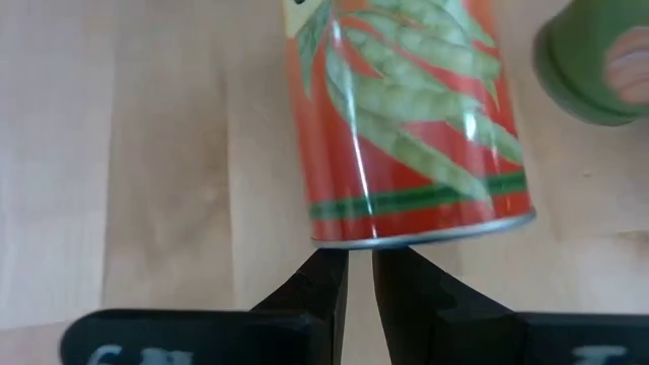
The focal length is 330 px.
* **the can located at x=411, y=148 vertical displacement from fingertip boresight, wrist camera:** Up 0.038 m
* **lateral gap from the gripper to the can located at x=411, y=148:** Right 0.009 m
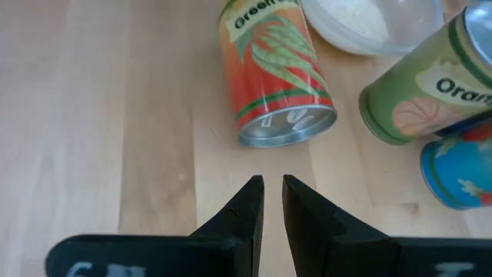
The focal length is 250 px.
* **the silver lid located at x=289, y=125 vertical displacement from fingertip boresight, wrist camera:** Up 0.006 m
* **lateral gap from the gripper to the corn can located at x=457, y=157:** Right 0.159 m
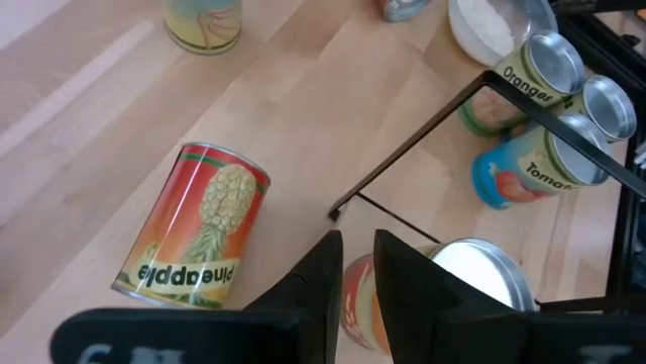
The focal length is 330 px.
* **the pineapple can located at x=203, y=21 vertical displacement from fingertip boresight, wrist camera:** Up 0.090 m
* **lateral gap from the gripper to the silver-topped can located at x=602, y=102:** Right 0.255 m
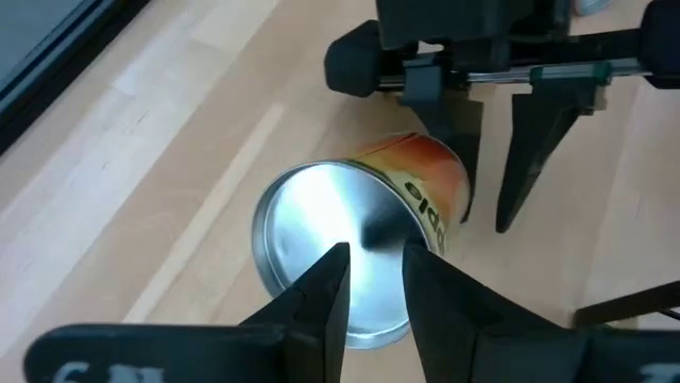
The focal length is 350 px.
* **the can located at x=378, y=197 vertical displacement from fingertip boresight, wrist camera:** Up 0.013 m
